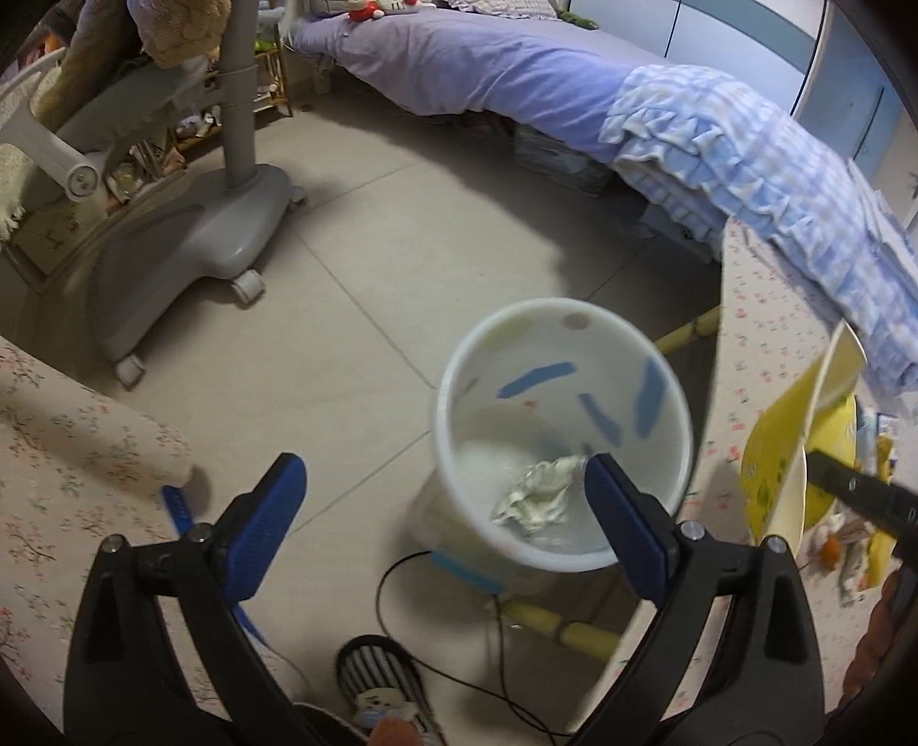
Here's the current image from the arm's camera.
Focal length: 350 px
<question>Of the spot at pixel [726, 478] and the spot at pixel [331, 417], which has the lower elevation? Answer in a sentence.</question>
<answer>The spot at pixel [331, 417] is lower.</answer>
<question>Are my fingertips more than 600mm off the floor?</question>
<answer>No</answer>
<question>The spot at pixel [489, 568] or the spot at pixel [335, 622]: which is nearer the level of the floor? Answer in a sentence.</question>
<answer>The spot at pixel [335, 622] is lower.</answer>
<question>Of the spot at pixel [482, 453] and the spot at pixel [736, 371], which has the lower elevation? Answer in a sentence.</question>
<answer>It's the spot at pixel [482, 453].</answer>
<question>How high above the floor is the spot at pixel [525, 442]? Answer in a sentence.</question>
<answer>It's 126mm up.</answer>
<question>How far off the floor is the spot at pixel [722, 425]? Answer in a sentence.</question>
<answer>Its height is 310mm.</answer>
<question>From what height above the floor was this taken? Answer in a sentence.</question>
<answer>It's 499mm up.</answer>
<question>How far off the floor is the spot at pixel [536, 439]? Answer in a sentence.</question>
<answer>Its height is 125mm.</answer>
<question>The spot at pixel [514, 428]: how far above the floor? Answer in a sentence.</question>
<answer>Its height is 126mm.</answer>
